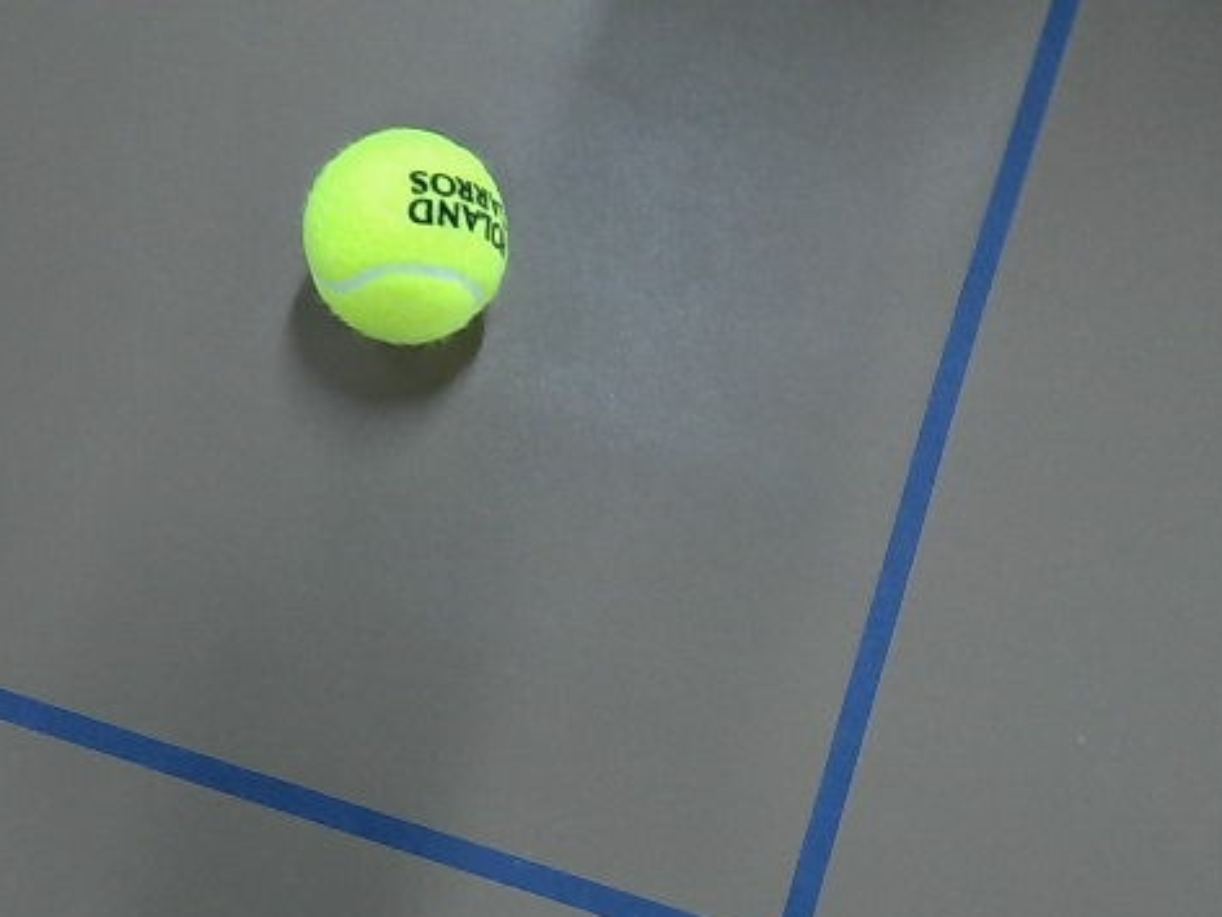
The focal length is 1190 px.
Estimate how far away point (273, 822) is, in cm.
40.3
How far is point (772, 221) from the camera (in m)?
0.439
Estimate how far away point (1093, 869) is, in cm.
40.8
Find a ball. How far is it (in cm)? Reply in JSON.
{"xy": [402, 218], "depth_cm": 36.9}
